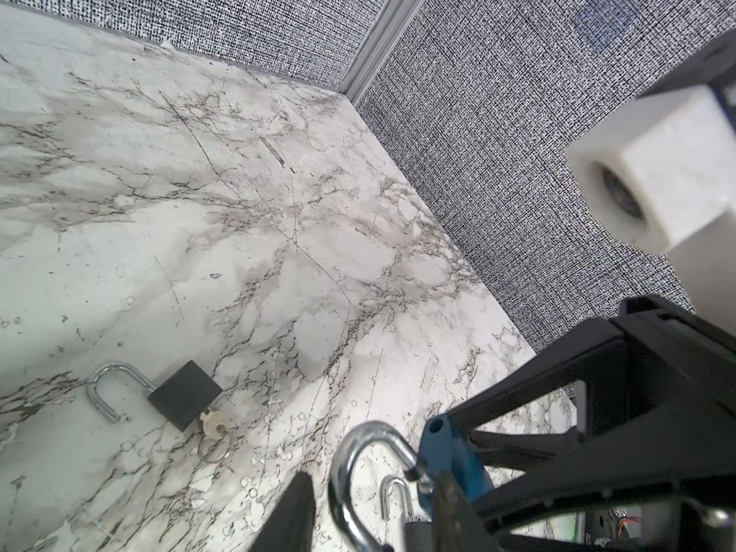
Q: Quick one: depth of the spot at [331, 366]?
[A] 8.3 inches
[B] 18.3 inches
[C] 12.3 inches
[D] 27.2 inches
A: [C]
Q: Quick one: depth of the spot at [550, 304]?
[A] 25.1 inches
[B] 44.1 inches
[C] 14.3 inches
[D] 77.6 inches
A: [A]
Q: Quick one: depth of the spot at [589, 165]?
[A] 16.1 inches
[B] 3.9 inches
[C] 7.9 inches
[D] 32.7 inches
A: [B]
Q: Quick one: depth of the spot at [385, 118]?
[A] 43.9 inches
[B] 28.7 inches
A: [B]
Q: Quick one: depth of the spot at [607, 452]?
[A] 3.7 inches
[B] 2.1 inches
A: [A]
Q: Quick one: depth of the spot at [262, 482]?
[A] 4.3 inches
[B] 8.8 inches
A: [B]
